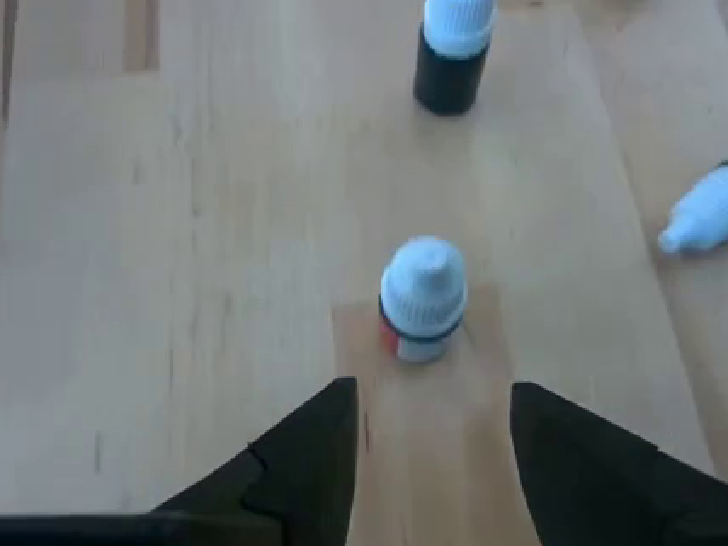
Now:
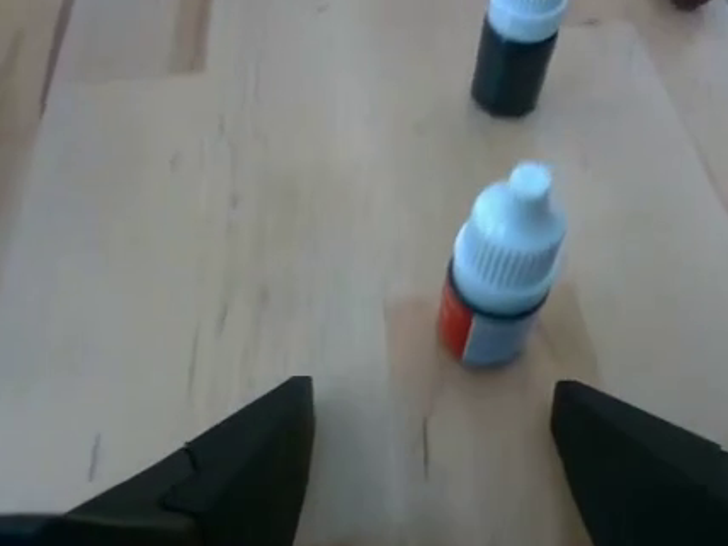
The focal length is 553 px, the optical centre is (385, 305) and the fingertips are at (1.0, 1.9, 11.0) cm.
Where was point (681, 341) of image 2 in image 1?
[583, 334]
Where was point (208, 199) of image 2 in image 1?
[171, 208]
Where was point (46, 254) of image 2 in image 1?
[30, 268]
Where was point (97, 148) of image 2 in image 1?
[63, 158]
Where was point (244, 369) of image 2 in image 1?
[215, 372]
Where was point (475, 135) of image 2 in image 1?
[417, 135]
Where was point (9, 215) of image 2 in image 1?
out of view
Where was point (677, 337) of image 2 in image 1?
[581, 332]
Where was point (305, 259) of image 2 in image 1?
[263, 267]
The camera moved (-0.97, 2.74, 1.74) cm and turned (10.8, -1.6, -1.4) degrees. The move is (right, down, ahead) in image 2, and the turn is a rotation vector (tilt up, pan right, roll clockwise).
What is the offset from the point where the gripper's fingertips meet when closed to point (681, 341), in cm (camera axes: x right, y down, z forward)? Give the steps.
In image 1: (583, 334)
Lens distortion: small
Without the rotation = (583, 334) rotated by (-10.8, 1.6, 1.4) degrees = (605, 447)
Shift in y = 447 - 341 = 106 px
Pixels from centre = 447 - 305 = 142 px
Depth = (focal length * move down - pixels from centre * move ahead) / shift = (553 * 2.74 - 142 * 1.74) / 106 = (1515.22 - 247.08) / 106 = 1268.14 / 106 = 12.0 cm
Right of the camera = (x - centre x) * depth / focal length = (681 - 385) * 12.0 / 553 = 6.4 cm
Down from the camera = (y - centre y) * depth / focal length = (341 - 305) * 12.0 / 553 = 0.8 cm
Offset = (right, down, depth) - fingertips = (6.4, 0.8, 12.0) - (1.0, 1.9, 11.0) = (5.4, -1.1, 1.0) cm
Between the fingers? no
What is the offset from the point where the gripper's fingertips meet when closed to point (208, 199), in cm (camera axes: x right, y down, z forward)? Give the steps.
In image 1: (171, 208)
Lens distortion: small
Without the rotation = (171, 208) rotated by (-10.8, 1.6, 1.4) degrees = (193, 309)
Shift in y = 309 - 199 = 110 px
Pixels from centre = 309 - 305 = 4 px
Depth = (focal length * move down - pixels from centre * move ahead) / shift = (553 * 2.74 - 4 * 1.74) / 110 = (1515.22 - 6.96) / 110 = 1508.26 / 110 = 13.7 cm
Right of the camera = (x - centre x) * depth / focal length = (208 - 385) * 13.7 / 553 = -4.4 cm
Down from the camera = (y - centre y) * depth / focal length = (199 - 305) * 13.7 / 553 = -2.6 cm
Offset = (right, down, depth) - fingertips = (-4.4, -2.6, 13.7) - (1.0, 1.9, 11.0) = (-5.4, -4.5, 2.7) cm
Between the fingers? no
